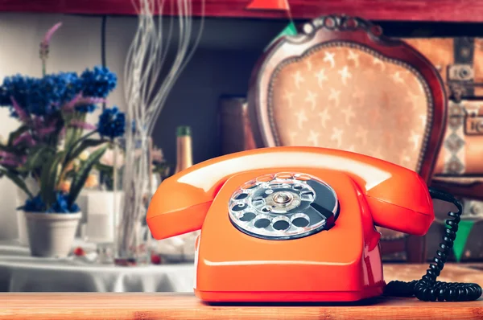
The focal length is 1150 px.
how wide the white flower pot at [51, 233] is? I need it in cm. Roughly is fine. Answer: Around 11 cm across.
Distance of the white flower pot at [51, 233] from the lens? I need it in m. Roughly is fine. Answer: It's about 2.49 m away.
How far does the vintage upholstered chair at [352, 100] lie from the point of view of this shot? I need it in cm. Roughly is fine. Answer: 309 cm or so.
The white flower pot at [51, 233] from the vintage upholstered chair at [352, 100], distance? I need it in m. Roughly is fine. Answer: That's roughly 0.98 m.
